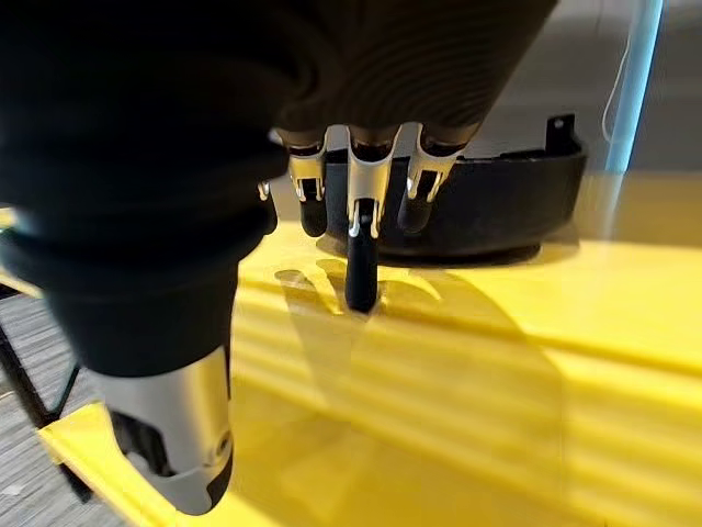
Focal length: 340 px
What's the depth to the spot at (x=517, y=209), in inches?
7.6 in

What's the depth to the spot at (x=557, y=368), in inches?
5.4 in

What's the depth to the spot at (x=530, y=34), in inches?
2.6 in

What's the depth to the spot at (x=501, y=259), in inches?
8.1 in

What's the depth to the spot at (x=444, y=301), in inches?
6.2 in

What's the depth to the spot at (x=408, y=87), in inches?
2.8 in

